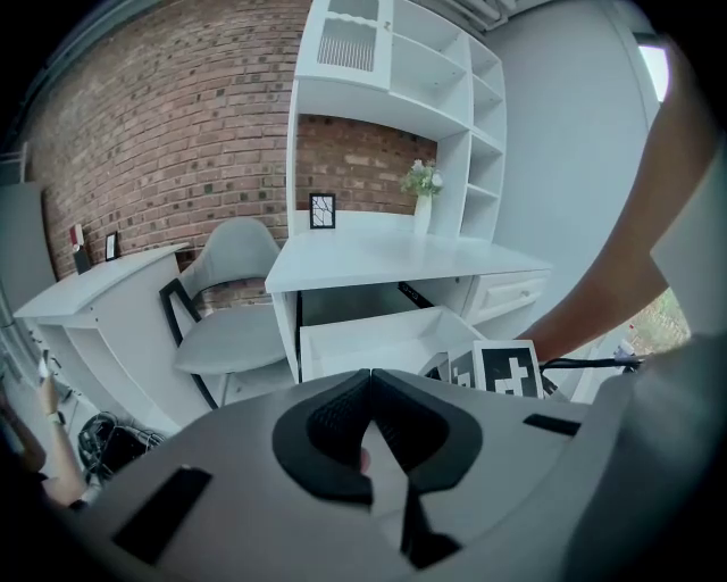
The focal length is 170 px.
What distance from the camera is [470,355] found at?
12.1 cm

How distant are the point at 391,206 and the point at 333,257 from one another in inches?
27.56

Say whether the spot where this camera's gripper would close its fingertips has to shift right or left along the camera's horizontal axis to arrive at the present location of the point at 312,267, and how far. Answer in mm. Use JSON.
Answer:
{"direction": "left", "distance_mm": 87}

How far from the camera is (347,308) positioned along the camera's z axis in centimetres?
49.5

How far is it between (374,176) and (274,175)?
466 mm

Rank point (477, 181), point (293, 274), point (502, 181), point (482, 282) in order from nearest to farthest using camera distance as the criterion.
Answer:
point (293, 274), point (482, 282), point (502, 181), point (477, 181)

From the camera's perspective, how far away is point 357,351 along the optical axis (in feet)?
1.16

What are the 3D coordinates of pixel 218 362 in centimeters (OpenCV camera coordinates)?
(-44.0, 21.9, 39.7)

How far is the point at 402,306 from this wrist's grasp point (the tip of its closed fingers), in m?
0.43

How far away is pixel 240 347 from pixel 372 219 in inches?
29.14

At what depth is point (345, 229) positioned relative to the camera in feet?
2.41

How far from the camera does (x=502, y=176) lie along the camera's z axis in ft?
2.11

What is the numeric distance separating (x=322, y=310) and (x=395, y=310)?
0.21 meters

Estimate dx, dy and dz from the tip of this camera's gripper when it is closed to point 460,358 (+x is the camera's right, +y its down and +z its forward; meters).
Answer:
(0.078, 0.010, 0.028)

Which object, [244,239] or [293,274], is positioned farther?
[244,239]

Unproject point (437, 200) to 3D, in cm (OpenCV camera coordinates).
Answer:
(36.2, -44.5, 77.3)

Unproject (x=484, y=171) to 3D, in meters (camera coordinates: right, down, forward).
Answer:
(0.655, -0.653, 0.726)

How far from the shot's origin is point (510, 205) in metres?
0.68

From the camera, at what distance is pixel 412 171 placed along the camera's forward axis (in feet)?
1.95

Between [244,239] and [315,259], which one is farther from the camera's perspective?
[244,239]

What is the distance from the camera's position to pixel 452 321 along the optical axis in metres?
0.36

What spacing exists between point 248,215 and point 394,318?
768mm

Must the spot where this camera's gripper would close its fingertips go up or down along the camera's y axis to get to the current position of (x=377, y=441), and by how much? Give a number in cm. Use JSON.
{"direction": "down", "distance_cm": 16.9}

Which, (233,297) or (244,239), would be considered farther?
(233,297)

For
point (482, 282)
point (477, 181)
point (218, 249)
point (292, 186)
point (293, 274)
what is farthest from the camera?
point (477, 181)

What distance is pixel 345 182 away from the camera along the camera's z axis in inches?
28.80

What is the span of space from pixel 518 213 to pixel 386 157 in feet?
2.39
